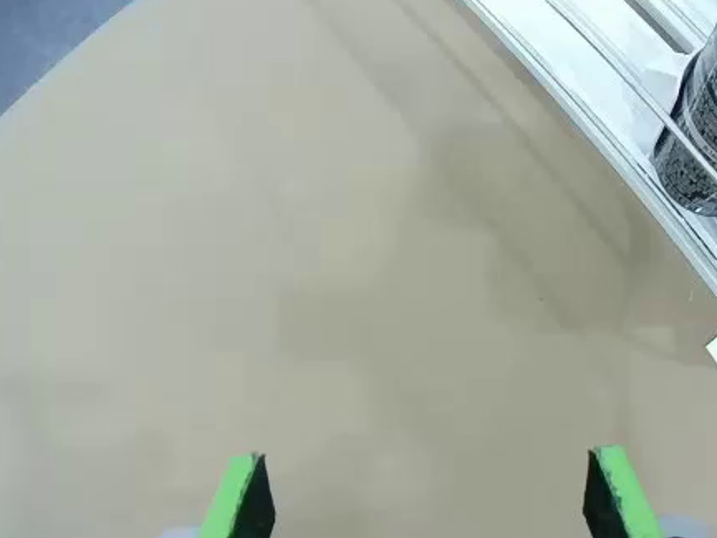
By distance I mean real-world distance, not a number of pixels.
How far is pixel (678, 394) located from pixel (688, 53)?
170 mm
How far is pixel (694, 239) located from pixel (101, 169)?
315 mm
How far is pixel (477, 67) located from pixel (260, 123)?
115 mm
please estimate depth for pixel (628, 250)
250 mm
